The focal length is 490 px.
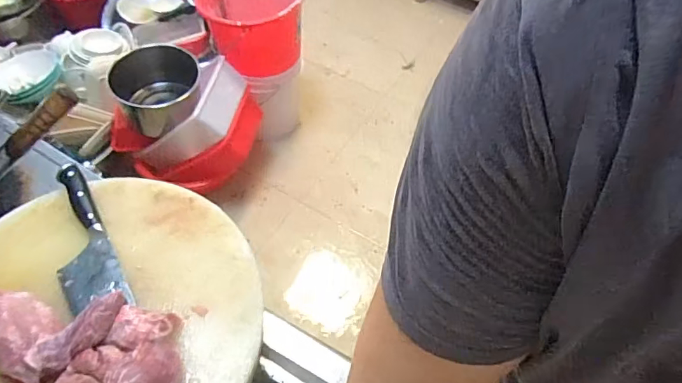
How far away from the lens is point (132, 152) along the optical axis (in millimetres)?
1424

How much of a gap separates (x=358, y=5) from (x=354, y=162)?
0.852 metres

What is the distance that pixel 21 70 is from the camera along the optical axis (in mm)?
1447

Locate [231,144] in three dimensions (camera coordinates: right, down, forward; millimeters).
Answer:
(-333, -143, 1477)

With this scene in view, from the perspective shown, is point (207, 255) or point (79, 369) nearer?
point (79, 369)

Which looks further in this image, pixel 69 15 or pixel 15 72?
pixel 69 15

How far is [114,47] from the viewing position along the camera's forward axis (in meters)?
1.553

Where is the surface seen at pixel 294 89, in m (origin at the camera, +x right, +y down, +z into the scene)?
(-0.168, -0.369, 1.773)

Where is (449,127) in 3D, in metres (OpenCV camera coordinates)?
(0.048, -0.028, 0.223)

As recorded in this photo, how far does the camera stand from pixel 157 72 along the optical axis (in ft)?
4.694

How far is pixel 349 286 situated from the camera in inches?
58.58

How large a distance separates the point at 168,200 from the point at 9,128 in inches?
19.83

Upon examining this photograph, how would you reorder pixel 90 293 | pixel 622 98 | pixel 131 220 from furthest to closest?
pixel 131 220 → pixel 90 293 → pixel 622 98

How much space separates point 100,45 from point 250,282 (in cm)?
128.3

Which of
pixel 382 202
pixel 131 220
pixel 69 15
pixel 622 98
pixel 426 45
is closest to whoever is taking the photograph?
pixel 622 98

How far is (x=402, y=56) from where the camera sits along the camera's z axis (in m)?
2.083

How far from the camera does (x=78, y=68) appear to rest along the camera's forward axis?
57.03 inches

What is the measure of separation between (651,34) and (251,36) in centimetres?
133.1

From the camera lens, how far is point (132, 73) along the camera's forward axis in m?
1.405

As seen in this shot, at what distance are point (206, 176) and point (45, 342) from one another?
105.0cm

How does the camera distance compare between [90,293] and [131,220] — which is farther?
[131,220]

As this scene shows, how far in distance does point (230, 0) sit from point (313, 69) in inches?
17.50

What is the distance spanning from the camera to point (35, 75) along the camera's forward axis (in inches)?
57.96
